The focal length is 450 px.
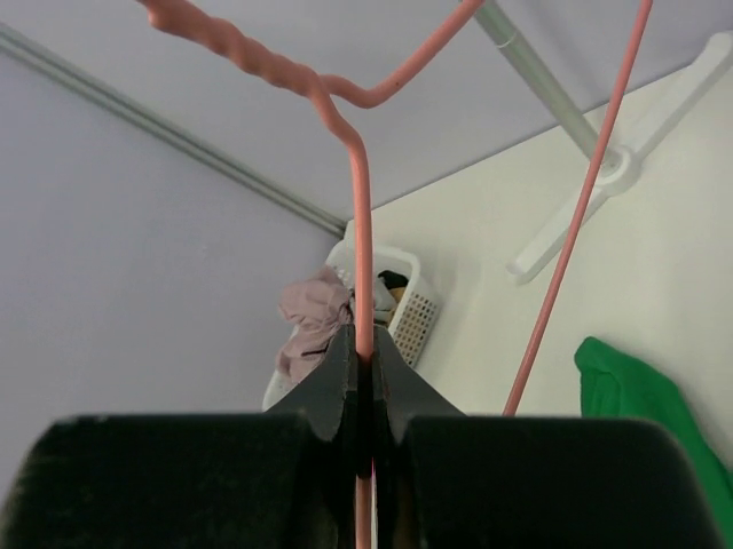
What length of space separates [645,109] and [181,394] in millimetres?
841

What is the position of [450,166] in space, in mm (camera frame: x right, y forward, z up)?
(146, 821, 207)

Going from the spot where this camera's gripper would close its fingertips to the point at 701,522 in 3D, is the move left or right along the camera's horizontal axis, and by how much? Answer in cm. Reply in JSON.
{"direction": "right", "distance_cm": 2.4}

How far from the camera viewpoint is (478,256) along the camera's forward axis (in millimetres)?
700

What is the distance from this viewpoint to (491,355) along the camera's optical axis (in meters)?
0.605

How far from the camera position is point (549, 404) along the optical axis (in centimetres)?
51.7

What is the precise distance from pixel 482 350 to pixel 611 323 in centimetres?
17.3

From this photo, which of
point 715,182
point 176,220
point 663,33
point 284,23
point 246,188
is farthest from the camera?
point 246,188

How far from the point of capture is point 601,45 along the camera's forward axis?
1.804 feet

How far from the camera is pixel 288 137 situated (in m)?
0.819

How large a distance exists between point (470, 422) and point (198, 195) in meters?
0.930

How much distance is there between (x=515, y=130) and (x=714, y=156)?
28.7cm

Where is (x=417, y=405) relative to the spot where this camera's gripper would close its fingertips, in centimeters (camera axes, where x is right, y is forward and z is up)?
(1.0, -6.5, -0.4)

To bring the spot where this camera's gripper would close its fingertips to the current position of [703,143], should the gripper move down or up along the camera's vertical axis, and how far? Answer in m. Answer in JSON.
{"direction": "up", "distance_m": 0.173}

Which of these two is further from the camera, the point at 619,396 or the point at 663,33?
the point at 663,33

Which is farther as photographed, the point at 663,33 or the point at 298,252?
the point at 298,252

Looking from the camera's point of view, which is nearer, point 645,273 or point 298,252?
point 645,273

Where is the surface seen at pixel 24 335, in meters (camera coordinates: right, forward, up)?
(-0.518, 0.662, -0.084)

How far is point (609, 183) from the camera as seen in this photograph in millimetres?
542

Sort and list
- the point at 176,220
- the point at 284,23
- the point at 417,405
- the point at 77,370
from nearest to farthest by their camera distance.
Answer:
1. the point at 417,405
2. the point at 284,23
3. the point at 77,370
4. the point at 176,220

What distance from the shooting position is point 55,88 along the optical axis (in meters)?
0.745

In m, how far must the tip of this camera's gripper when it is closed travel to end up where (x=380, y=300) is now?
0.546

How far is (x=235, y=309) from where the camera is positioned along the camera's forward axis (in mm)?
889

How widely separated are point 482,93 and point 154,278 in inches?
24.85

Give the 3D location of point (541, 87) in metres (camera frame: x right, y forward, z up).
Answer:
(0.174, 0.455, 0.196)

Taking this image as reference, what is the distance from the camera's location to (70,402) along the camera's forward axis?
2.243 feet

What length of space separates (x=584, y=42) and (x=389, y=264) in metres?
0.404
